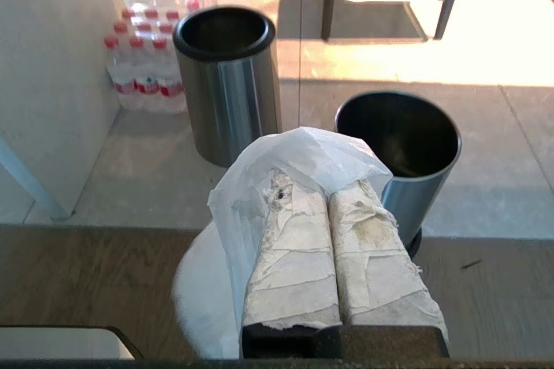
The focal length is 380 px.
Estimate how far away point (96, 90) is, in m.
0.968
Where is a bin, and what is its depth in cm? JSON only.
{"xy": [223, 35], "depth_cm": 86.1}
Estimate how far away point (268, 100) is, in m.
0.849
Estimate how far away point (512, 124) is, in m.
1.072
